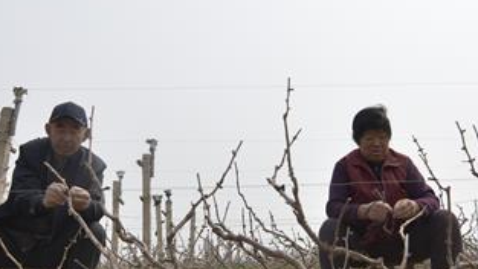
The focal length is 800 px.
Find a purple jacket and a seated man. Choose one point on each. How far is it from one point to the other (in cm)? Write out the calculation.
Purple jacket: at (376, 190), depth ≈ 383.2 cm
Seated man: at (37, 213), depth ≈ 373.9 cm
Gap in the image plane ≈ 160.6 cm
Depth gap = 383.2 - 373.9 = 9.3 cm
Straight-line distance = √(gap in the image plane² + depth gap²) = √(160.6² + 9.3²) = 160.9 cm
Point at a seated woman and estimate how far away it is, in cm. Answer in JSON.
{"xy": [382, 210], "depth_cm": 351.4}
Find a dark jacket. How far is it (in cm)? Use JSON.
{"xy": [35, 185], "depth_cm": 394.9}
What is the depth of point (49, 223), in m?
3.81
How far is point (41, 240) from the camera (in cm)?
379.7
